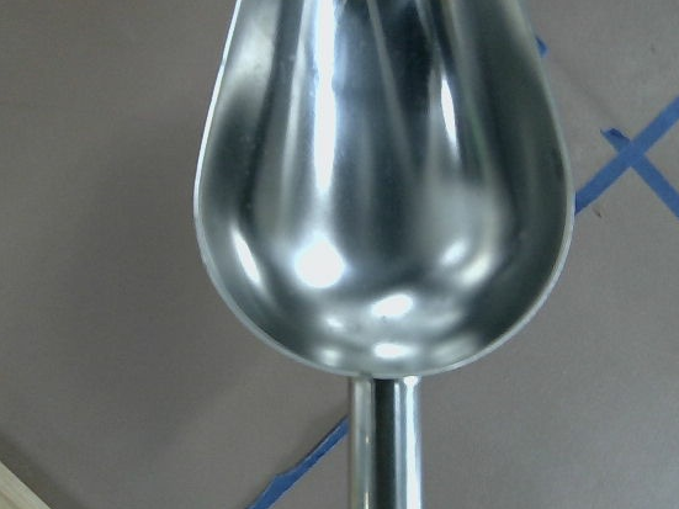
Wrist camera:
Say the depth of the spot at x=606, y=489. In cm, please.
30.2 cm
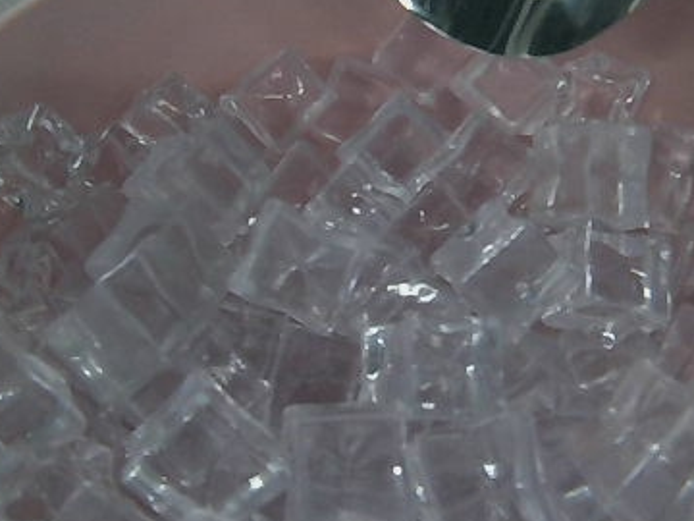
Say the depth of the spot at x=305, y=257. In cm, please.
21.0 cm
